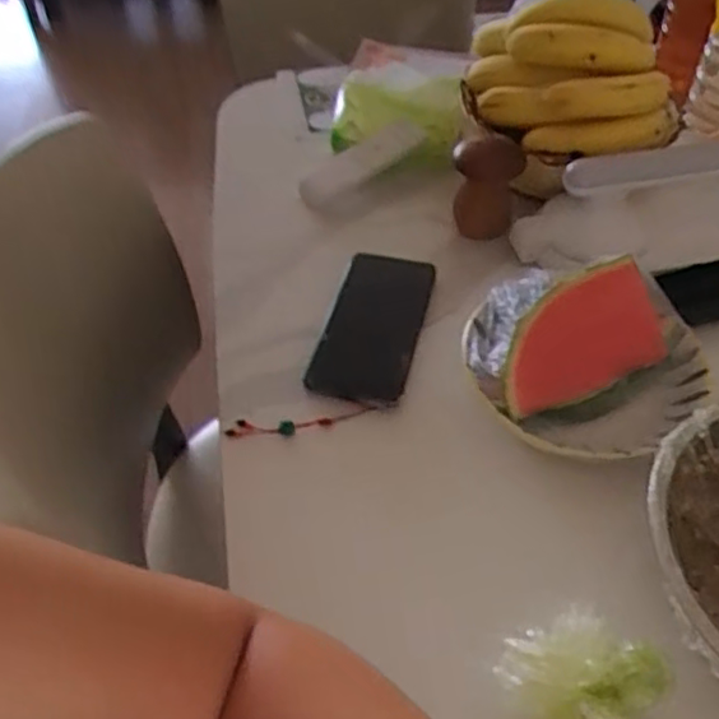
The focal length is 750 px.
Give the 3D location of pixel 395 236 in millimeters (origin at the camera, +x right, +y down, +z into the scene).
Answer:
(34, -114, 695)

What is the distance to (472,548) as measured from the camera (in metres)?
0.540

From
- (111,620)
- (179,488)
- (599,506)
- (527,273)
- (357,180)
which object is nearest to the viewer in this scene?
(111,620)

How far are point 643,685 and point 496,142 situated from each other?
0.450 meters

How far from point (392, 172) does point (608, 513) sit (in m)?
0.391

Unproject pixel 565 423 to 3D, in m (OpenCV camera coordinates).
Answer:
(0.143, 0.045, 0.516)

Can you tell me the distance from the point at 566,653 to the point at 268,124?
668mm

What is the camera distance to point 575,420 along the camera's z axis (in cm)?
51.5

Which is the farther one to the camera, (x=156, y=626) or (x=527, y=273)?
(x=527, y=273)

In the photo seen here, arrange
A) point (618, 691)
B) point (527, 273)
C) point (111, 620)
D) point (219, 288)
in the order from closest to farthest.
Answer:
1. point (111, 620)
2. point (618, 691)
3. point (527, 273)
4. point (219, 288)

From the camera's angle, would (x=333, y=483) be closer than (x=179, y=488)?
Yes

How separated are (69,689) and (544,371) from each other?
13.59 inches

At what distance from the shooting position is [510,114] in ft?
2.200

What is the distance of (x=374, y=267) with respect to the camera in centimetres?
64.5

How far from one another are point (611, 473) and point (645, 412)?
58mm

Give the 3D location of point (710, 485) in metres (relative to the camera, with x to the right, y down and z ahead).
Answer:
(0.214, 0.076, 0.450)

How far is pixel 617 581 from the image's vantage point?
20.18 inches

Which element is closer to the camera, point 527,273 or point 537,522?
point 537,522

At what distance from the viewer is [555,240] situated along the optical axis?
0.646m

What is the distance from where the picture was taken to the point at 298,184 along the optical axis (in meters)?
0.729

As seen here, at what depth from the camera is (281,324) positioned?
613 mm

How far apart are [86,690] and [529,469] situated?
32.1 centimetres

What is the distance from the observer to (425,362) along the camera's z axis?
554mm
